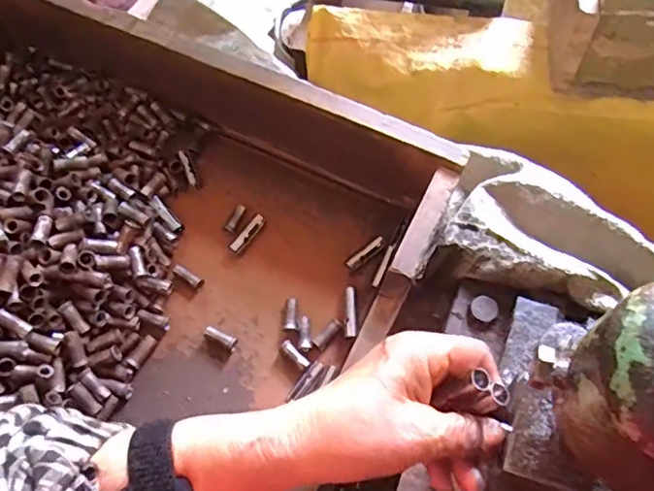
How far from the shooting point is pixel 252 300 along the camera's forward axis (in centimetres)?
44.9

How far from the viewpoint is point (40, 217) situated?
1.342 ft

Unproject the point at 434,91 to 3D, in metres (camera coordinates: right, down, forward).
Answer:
(0.111, -0.159, 0.590)

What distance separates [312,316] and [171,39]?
24.9 centimetres

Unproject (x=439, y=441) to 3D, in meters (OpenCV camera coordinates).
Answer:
(0.056, 0.097, 0.284)

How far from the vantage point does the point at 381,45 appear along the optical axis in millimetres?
580

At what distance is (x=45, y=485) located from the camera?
0.257 m

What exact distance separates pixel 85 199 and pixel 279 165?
16.5cm

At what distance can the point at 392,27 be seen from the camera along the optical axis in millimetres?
584

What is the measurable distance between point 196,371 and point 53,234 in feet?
0.466

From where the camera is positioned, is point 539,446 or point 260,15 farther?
point 260,15

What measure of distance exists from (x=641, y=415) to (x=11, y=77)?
0.537m

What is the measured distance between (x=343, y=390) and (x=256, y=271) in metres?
0.188

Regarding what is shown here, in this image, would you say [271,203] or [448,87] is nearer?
[271,203]

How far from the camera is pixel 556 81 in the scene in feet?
1.738

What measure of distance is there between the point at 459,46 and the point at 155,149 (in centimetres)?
31.6

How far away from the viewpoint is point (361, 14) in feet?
1.905

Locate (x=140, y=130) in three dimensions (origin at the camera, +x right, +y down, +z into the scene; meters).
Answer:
(-0.160, -0.099, 0.491)

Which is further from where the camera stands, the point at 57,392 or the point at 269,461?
the point at 57,392

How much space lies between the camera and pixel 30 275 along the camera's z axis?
15.33 inches

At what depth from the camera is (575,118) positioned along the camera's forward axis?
0.560m

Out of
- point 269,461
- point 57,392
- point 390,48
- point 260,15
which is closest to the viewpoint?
point 269,461

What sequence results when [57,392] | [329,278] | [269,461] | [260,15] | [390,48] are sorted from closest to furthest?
[269,461] < [57,392] < [329,278] < [390,48] < [260,15]
